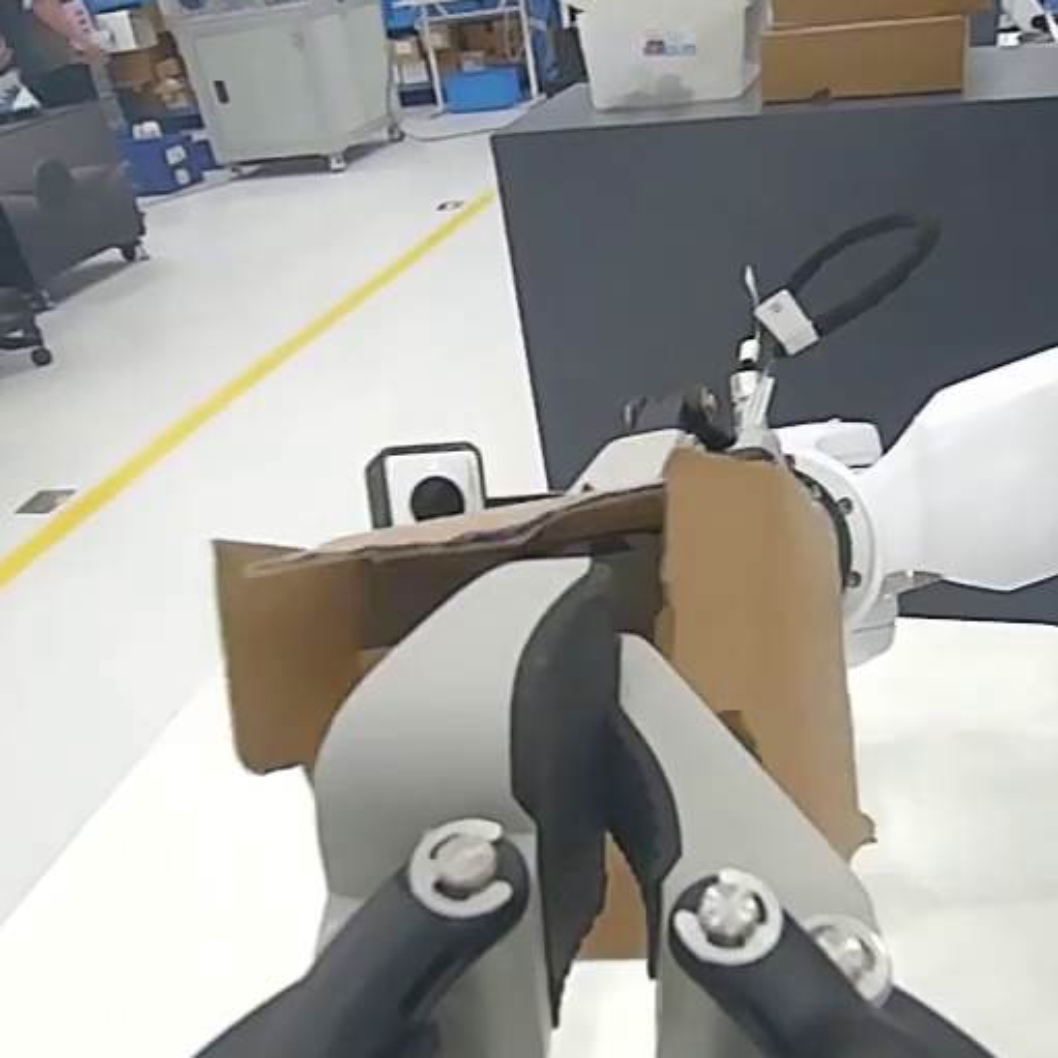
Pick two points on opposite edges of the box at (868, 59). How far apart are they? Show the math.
Physical size ≈ 20.3 cm
Edges: (763, 65), (966, 54)
Size in the image = sqrt((966 - 763)^2 + (65 - 54)^2) = 203 px
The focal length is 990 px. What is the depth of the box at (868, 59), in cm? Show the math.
Depth = focal length * physical size / size in the image = 990 * 20.3 / 203 = 99.0 cm
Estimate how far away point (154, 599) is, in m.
2.081
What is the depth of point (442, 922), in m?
0.084
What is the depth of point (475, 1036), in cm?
8.8
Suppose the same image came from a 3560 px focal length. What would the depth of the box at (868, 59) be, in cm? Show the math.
Depth = focal length * physical size / size in the image = 3560 * 20.3 / 203 = 356.0 cm
